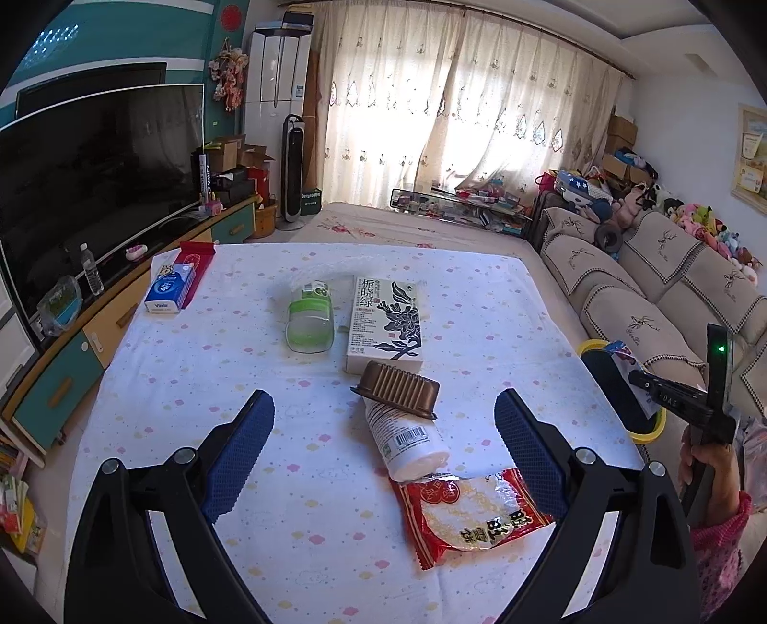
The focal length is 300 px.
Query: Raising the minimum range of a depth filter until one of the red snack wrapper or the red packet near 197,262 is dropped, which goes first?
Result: the red snack wrapper
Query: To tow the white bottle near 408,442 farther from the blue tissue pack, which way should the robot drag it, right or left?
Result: right
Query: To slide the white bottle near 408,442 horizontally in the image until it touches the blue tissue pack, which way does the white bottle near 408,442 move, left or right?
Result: left
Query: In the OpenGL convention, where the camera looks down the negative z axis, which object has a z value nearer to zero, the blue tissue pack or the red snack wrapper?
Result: the red snack wrapper
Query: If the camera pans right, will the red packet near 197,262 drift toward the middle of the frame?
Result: no
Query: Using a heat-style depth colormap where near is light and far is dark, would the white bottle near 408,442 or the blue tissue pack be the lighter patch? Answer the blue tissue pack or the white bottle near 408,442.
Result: the white bottle
